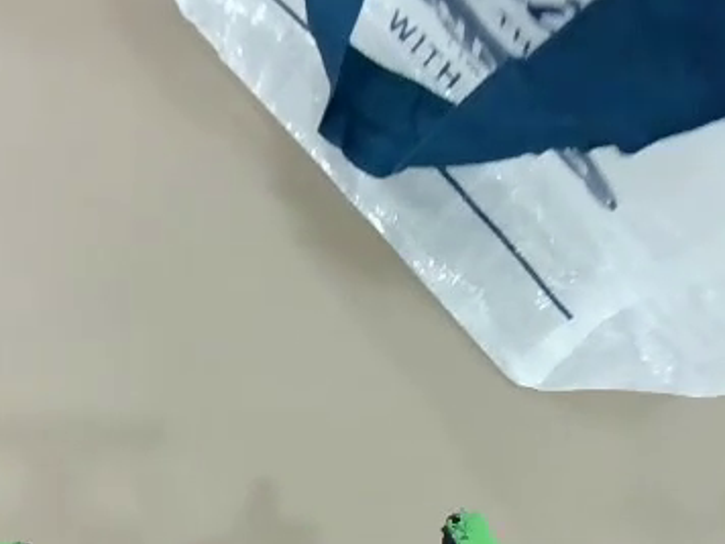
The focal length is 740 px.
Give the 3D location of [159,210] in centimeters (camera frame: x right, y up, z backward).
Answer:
(-8.6, 2.7, -30.7)

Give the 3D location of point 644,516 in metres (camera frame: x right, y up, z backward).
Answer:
(0.145, -0.117, -0.338)

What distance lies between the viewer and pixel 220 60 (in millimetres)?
322

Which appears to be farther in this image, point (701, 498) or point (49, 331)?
point (701, 498)

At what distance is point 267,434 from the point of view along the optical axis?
305mm

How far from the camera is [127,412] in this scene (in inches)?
11.55

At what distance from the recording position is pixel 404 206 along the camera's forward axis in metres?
0.315

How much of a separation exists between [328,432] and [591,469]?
0.130 m

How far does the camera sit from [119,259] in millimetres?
301

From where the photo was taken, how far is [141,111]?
0.311 metres

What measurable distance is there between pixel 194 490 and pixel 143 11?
0.217 meters

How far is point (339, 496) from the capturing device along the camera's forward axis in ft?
1.009

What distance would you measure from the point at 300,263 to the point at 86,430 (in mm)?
116

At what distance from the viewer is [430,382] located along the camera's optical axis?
12.69 inches

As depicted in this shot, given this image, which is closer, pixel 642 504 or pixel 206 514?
pixel 206 514

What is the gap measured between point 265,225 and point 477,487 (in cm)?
15.0

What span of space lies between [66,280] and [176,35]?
0.122 m

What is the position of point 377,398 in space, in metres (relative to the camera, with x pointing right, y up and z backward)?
(0.007, -0.054, -0.317)

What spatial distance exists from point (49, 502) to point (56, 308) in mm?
83

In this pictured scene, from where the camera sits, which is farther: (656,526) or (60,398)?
(656,526)

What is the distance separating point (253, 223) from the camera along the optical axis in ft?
1.033
